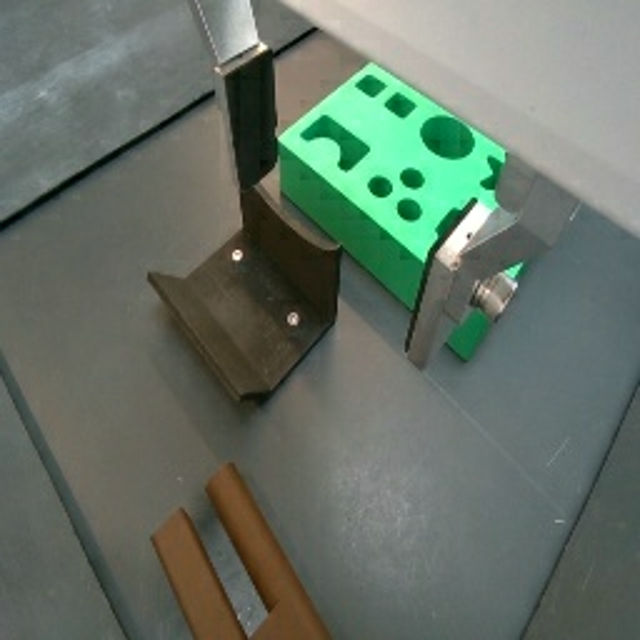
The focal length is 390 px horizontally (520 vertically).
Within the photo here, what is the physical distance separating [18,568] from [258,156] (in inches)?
9.09

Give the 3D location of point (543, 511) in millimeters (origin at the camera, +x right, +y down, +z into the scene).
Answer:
(167, 104, 279)

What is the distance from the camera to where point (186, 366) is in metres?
0.326

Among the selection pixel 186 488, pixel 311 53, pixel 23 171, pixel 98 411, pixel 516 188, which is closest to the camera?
pixel 516 188

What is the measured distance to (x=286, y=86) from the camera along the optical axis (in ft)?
1.646

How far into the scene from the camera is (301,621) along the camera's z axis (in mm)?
228

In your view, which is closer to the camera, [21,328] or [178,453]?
[178,453]

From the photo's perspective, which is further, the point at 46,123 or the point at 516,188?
the point at 46,123

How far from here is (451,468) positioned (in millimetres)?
292

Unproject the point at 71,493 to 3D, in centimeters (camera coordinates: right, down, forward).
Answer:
(-17.5, 9.5, 28.0)

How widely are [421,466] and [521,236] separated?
0.739ft

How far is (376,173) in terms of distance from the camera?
1.174 ft

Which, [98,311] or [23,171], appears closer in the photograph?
[98,311]

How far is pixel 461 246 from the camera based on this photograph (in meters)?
0.109

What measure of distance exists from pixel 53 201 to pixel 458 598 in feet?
1.518

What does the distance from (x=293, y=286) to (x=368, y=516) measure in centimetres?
16.0

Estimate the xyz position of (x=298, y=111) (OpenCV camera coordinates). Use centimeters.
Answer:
(-1.7, -19.3, 47.9)

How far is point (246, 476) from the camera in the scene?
0.288 metres

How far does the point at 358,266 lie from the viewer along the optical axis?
37.6cm

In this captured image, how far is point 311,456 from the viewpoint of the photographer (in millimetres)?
295

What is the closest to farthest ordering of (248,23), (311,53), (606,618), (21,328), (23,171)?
(248,23)
(606,618)
(21,328)
(23,171)
(311,53)

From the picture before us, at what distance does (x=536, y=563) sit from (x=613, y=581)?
43mm

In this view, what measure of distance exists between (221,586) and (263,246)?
218mm
